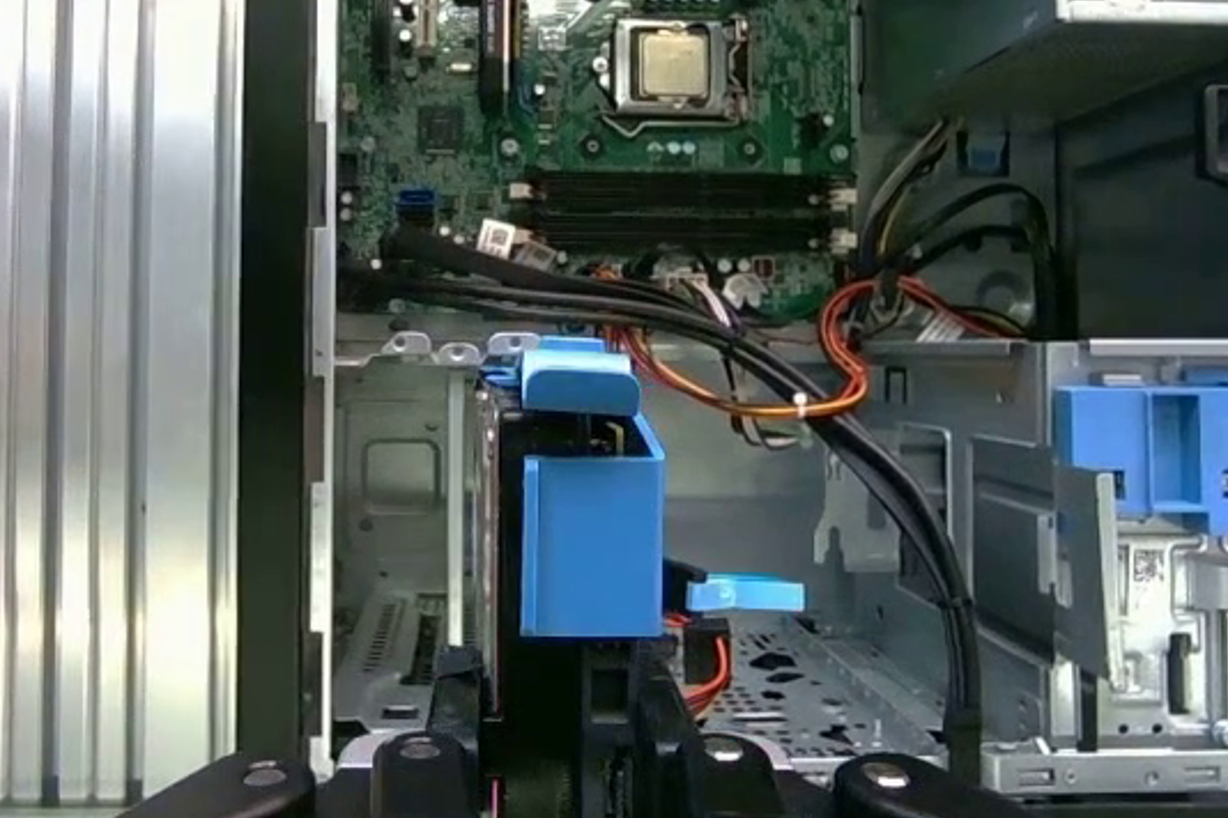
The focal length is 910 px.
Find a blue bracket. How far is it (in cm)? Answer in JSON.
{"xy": [1169, 440], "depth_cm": 28.1}
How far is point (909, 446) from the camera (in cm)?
37.3
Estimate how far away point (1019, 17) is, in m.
0.313
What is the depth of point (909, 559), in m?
0.377
